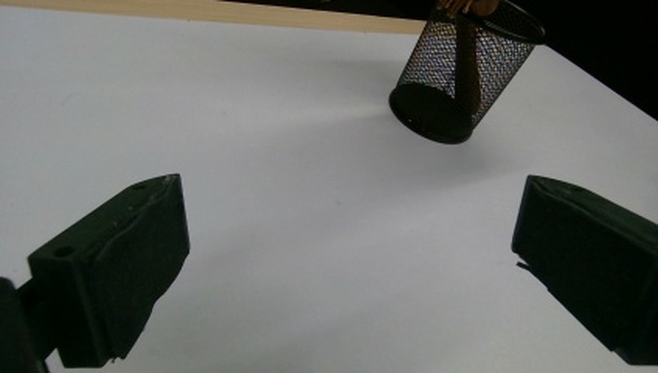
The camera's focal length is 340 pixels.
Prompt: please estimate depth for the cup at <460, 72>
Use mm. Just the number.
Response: 248

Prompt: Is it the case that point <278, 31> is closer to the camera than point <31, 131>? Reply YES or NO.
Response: NO

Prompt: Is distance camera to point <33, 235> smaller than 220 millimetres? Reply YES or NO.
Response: YES

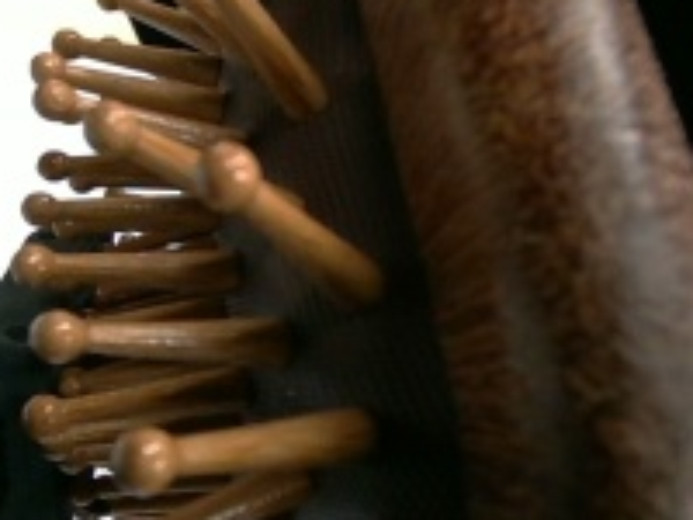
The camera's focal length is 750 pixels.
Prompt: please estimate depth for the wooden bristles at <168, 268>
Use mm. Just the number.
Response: 87

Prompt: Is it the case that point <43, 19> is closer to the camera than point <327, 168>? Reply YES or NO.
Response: NO

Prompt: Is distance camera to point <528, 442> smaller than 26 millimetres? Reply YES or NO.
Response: NO

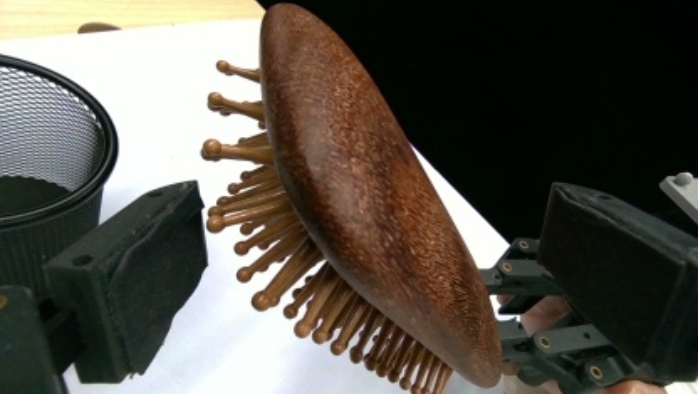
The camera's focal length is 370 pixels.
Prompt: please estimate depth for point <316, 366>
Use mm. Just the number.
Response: 265

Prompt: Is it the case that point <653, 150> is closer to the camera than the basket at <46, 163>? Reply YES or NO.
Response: NO

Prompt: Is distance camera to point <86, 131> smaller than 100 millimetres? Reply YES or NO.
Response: NO

